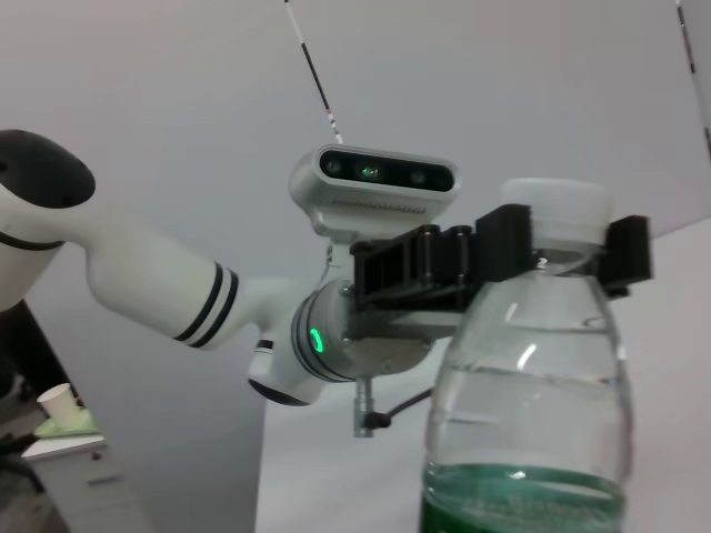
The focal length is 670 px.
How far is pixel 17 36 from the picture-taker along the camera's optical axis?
2.319 ft

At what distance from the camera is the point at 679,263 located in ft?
2.410

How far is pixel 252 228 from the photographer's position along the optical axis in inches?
31.03

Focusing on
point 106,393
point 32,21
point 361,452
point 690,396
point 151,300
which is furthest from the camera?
point 106,393

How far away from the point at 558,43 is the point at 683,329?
342 millimetres

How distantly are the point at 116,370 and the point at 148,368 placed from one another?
3.8 cm

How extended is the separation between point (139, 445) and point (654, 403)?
61.8 cm

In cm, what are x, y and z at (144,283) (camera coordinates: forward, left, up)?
(41.2, 13.3, -1.0)

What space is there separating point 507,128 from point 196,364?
1.534ft

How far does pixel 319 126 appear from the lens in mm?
758

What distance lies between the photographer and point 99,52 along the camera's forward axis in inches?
28.33

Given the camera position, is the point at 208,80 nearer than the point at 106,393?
Yes

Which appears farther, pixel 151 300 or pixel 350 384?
pixel 350 384

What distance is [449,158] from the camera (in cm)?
78.1

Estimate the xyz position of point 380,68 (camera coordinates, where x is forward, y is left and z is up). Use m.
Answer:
(0.744, -0.020, 0.220)

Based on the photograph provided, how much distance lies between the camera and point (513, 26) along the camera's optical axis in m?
0.742

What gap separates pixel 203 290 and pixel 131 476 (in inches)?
21.75

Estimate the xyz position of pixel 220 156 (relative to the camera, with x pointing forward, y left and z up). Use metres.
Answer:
(0.761, 0.161, 0.127)

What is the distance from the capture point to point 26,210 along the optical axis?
38.6 centimetres

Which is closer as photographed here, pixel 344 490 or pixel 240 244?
pixel 344 490

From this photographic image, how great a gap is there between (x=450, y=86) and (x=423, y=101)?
3.4 cm

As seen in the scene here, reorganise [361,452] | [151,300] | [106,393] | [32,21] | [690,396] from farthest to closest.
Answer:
[106,393] → [32,21] → [361,452] → [690,396] → [151,300]

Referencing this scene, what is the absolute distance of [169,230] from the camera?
2.568 ft
